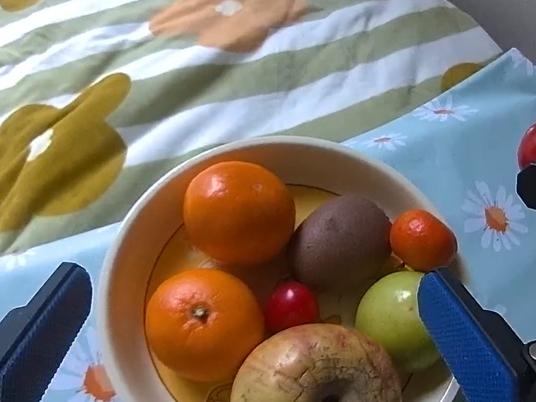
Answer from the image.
> Using the usual image convention with the origin at the top-left corner, which has a greater row index: the mandarin at pixel (236,207) or the green apple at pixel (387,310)?
Options: the mandarin | the green apple
the green apple
> After mirroring the image left-to-right, is the green apple on the left or right side?
Options: right | left
left
> If a sideways scanning beam hits the green apple after the mandarin at pixel (236,207), is it travelling toward the left or right?
Options: right | left
right
